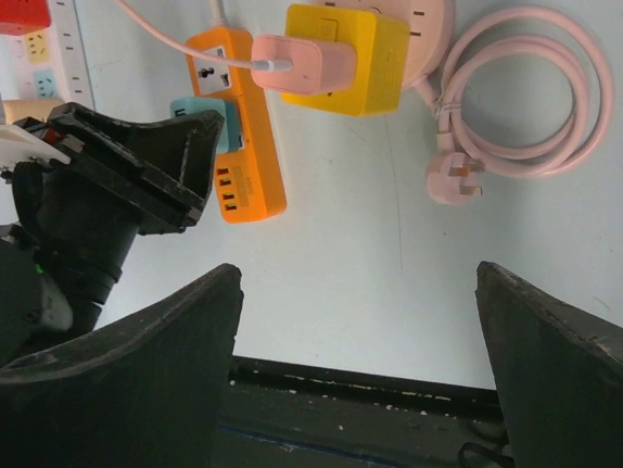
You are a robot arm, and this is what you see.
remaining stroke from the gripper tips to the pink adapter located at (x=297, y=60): 13 centimeters
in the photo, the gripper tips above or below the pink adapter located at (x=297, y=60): Below
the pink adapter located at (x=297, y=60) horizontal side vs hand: Left
